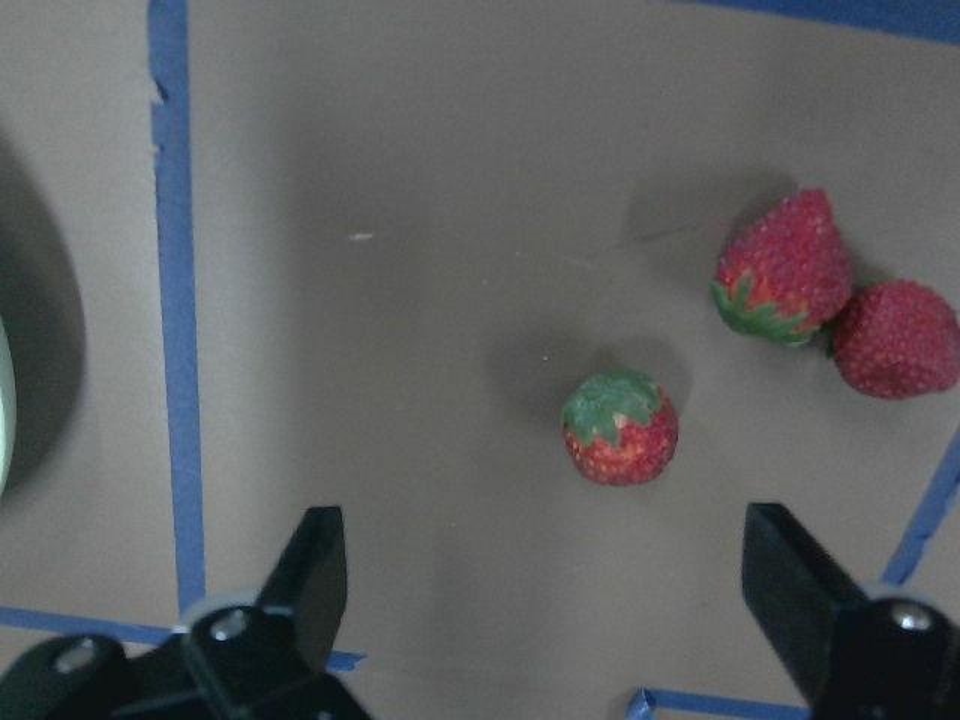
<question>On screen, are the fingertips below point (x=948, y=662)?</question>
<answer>No</answer>
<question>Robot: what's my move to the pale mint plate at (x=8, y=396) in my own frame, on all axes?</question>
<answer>Left 14.1 centimetres, up 2.2 centimetres and forward 2.9 centimetres</answer>
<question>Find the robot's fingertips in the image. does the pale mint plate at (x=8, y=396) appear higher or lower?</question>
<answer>Higher</answer>
